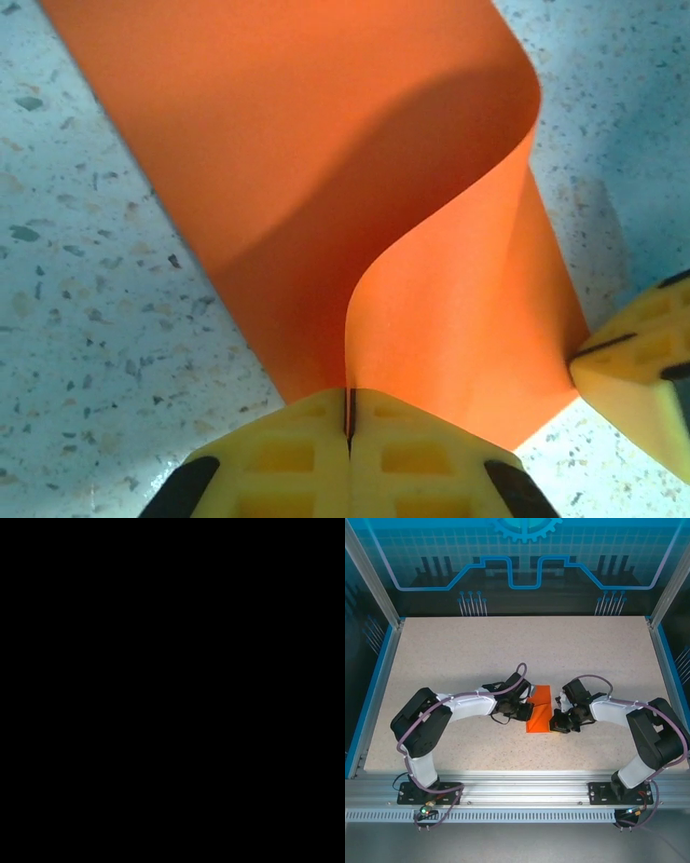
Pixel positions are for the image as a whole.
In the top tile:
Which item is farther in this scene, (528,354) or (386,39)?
(528,354)

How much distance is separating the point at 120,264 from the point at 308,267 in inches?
1.70

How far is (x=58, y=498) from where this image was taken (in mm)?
93

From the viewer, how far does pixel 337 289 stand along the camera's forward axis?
0.361 ft

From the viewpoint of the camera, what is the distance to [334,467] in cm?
6.0

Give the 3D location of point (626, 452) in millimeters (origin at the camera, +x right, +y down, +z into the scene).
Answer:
(106, 73, 155)

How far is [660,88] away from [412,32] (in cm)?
9.7

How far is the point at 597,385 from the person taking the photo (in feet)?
0.418

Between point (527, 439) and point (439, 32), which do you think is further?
point (527, 439)

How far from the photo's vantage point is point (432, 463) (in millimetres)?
70

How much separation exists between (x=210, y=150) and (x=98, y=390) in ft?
0.196

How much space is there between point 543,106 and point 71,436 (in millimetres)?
153

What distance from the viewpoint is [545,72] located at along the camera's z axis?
127 mm

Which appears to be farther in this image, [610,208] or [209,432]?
[610,208]

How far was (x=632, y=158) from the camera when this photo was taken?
0.467 ft

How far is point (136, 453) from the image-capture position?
9.7 cm

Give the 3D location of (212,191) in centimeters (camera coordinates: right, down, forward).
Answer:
(-3.1, -1.6, 9.7)

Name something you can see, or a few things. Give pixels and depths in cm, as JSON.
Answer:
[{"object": "paper", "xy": [325, 162], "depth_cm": 10.6}]
